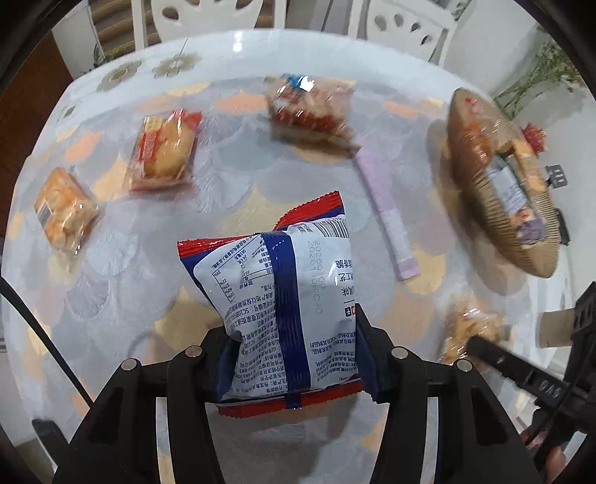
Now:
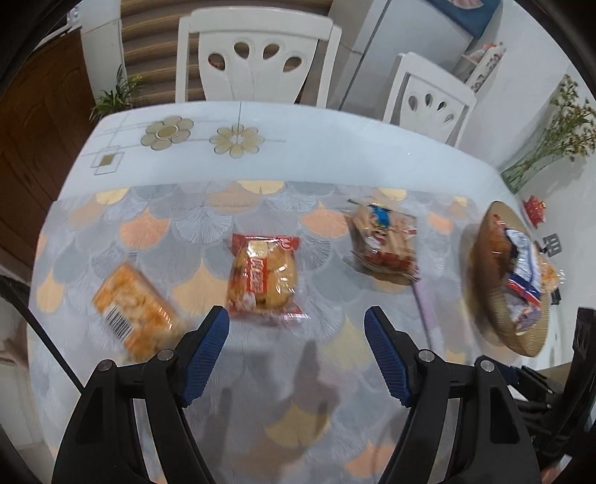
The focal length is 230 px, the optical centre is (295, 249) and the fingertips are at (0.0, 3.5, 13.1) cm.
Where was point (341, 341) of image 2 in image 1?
[246, 211]
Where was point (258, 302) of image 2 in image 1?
[148, 170]
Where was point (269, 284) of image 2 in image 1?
[159, 151]
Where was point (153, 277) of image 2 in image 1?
[83, 179]
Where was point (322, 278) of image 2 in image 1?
[229, 149]
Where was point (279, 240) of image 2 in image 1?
[174, 113]
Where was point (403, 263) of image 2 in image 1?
[324, 123]
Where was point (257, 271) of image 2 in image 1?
[150, 141]
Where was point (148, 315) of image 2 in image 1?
[63, 200]
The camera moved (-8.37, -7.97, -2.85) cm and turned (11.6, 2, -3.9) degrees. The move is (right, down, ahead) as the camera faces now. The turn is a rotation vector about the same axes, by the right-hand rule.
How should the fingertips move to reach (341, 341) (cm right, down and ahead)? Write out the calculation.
Match in image 1: (246, 211)
Lens distortion: small
Corrected for the turn = (246, 211) rotated by (-11.6, -2, 3.9) degrees = (239, 254)
Disparity in x = 239 - 341 = -102 px
Pixels from centre = 239 - 295 = -56 px
Depth = (focal length * move right - pixels from centre * move ahead) / disparity = (230 * (-8.37) - (-56) * (-2.85)) / (-102) = (-1925.1 - 159.6) / (-102) = -2084.7 / (-102) = 20.4 cm
Right of the camera ~ 4.4 cm
Down from the camera ~ 8.9 cm
Offset = (right, down, depth) - fingertips = (4.4, 8.9, 20.4) - (0.0, 3.5, 13.1) = (4.4, 5.4, 7.3) cm
Would closing now pinch that exact spot? no
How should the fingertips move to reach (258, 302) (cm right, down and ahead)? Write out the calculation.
Match in image 1: (148, 170)
Lens distortion: too large to triangulate
Estimated depth ~ 17.3 cm
Right of the camera ~ -2.9 cm
Down from the camera ~ 4.1 cm
Offset = (right, down, depth) - fingertips = (-2.9, 4.1, 17.3) - (0.0, 3.5, 13.1) = (-2.9, 0.6, 4.2) cm
Would closing now pinch that exact spot? no
